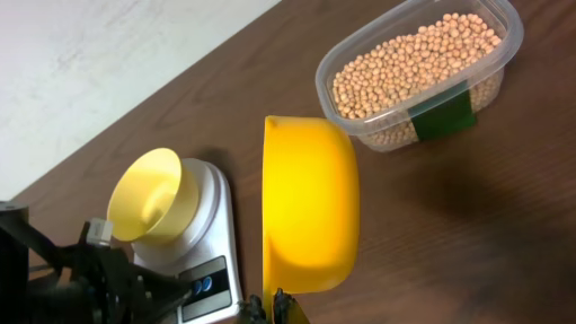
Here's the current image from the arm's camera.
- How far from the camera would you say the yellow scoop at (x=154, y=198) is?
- 463 mm
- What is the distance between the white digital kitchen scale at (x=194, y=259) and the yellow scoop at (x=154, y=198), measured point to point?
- 104 mm
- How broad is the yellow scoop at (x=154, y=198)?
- 115 mm
